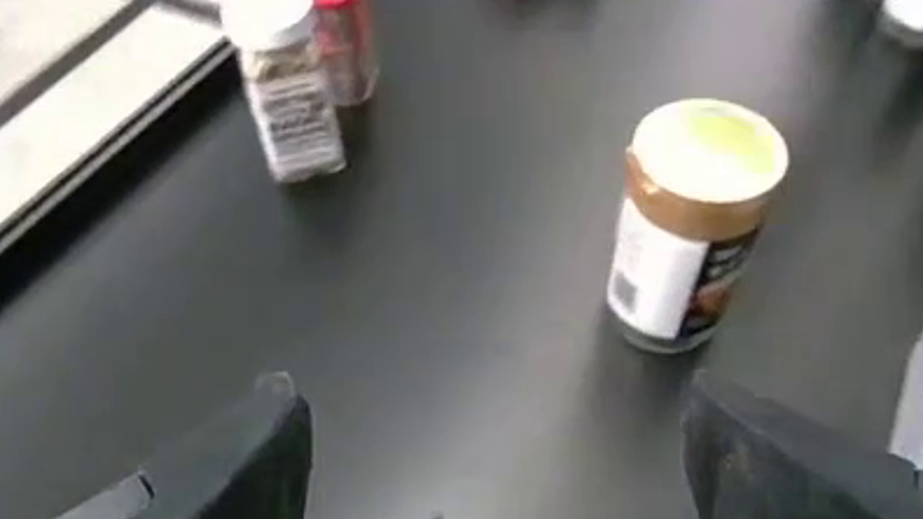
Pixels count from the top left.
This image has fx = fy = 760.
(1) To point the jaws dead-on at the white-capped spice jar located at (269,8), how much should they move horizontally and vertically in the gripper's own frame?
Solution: The gripper should go 0.094 m to the left and 0.056 m up.
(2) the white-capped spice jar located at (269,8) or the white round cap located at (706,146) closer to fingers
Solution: The white round cap is closer.
